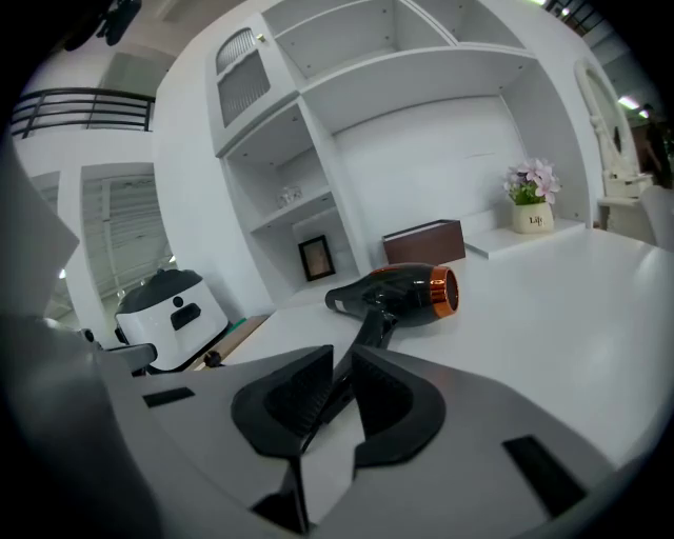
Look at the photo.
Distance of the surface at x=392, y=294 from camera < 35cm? Yes
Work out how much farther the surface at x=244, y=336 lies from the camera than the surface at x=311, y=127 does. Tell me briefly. Around 28.9cm deeper.
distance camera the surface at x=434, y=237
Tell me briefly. Close to 34.9cm.
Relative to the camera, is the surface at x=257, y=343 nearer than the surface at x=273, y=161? Yes
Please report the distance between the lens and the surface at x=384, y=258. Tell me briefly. Somewhere near 57.0cm.
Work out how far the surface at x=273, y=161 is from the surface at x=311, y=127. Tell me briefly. I'd say 29.0cm.
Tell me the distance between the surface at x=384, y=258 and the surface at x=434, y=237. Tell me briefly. I'd say 23.3cm.
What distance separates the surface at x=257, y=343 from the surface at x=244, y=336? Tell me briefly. ~35.2cm
